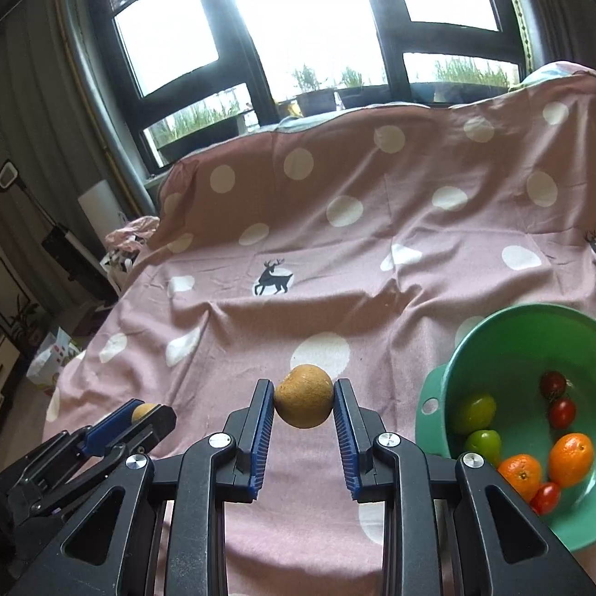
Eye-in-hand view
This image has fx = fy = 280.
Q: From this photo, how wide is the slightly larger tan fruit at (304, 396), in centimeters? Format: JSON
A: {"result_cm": 2.4}
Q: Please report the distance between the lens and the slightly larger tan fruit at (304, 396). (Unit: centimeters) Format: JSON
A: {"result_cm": 11.2}
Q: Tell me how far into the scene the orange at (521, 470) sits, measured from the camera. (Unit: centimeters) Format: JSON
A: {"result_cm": 13.6}
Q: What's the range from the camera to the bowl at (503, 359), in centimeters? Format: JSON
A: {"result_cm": 21.2}
